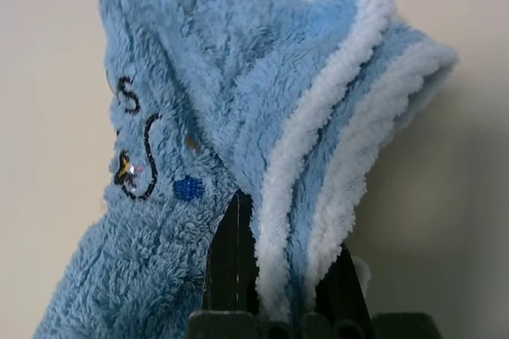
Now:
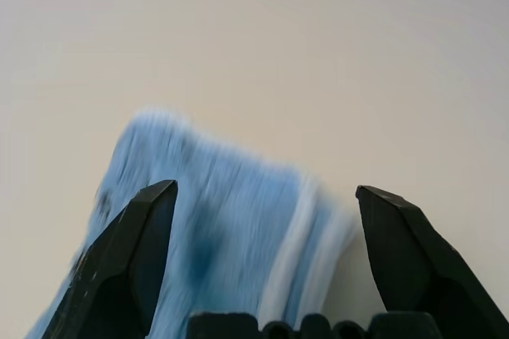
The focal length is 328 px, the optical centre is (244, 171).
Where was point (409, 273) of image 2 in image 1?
on the gripper
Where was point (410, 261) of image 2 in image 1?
on the gripper
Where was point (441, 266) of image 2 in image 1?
on the gripper
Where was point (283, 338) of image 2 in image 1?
on the gripper
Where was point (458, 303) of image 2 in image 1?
on the gripper
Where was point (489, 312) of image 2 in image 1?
on the gripper
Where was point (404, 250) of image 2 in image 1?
on the gripper
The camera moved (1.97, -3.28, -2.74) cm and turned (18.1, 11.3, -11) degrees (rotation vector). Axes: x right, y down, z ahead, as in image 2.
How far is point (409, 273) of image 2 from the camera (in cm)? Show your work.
Same point in image 1: it moves with the camera, so can't triangulate
Depth by eye ≈ 8.8 cm
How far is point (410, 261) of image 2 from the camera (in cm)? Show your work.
Same point in image 1: it moves with the camera, so can't triangulate
Depth by eye ≈ 8.7 cm
